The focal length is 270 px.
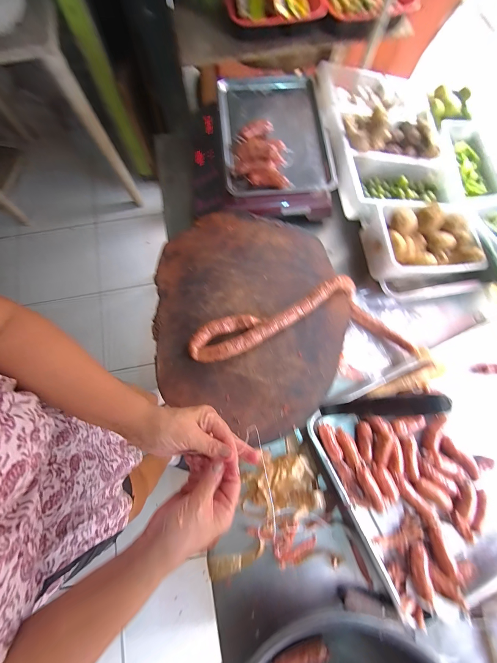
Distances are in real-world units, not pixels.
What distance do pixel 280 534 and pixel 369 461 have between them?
0.722 ft

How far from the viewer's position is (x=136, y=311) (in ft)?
4.244

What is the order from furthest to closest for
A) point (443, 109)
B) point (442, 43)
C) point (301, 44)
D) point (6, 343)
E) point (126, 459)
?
point (442, 43), point (443, 109), point (301, 44), point (126, 459), point (6, 343)

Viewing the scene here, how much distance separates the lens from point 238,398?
0.494 metres

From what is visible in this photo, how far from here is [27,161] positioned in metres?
1.393

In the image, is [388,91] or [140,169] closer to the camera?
[388,91]

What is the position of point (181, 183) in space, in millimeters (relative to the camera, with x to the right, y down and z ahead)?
(-177, -393, 722)

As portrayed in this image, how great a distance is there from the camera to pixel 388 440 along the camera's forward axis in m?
0.529

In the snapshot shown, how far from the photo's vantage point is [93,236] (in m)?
1.411

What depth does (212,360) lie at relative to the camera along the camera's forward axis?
490 mm

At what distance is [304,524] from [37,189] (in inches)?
72.34

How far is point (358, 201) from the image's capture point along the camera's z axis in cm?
57.6

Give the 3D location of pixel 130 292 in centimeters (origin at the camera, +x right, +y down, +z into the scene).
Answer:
(-57.0, -18.8, 131.3)

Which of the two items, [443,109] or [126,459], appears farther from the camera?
[443,109]

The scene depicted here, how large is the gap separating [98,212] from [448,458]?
5.582ft

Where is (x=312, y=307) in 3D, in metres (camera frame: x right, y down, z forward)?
(0.123, -0.045, 0.518)

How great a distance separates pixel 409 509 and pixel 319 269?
0.504m

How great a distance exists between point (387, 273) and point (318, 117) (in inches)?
18.20

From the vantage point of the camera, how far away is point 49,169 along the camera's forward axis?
1399 mm

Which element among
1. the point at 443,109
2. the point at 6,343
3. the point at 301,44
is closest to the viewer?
the point at 6,343

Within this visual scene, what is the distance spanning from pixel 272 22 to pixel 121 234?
3.573 feet

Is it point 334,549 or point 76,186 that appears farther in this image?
point 76,186

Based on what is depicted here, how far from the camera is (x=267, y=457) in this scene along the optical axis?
53.4cm
